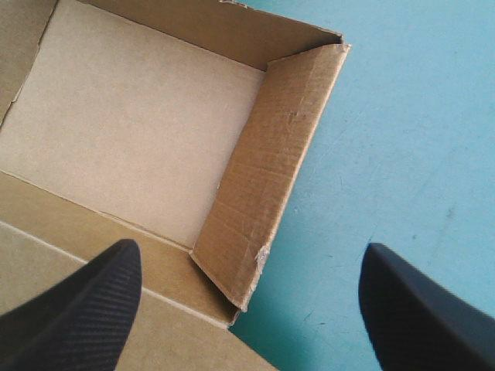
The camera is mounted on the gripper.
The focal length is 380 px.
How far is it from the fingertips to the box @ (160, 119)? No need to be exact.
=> The fingertips are 10 inches from the box @ (160, 119).
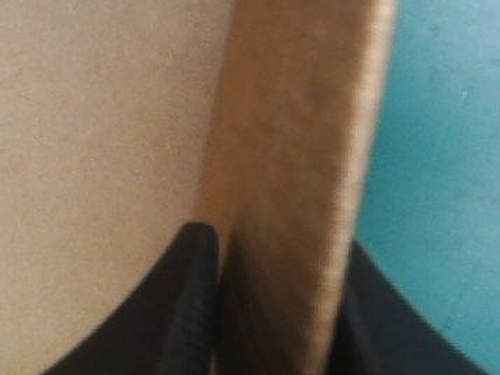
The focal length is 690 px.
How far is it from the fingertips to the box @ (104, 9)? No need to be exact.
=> The fingertips are 4 inches from the box @ (104, 9).
